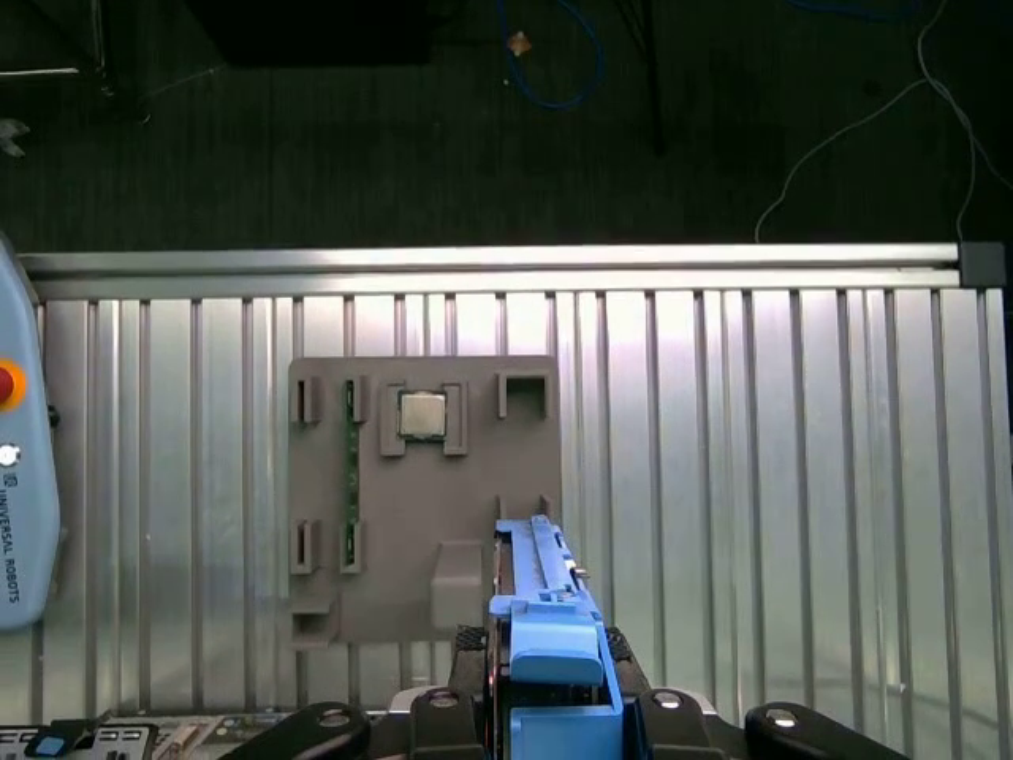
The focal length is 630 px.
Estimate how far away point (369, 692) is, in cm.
47.7
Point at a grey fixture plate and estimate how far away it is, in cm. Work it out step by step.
Pixel: (477, 477)
Edges: (424, 358), (424, 640)
Apparent size = 640 - 358 = 282 px
Physical size ~ 21.5 cm
Distance = focal length * physical size / apparent size = 630 * 21.5 / 282 = 48.0 cm
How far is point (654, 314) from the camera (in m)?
0.502
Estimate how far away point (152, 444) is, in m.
0.479
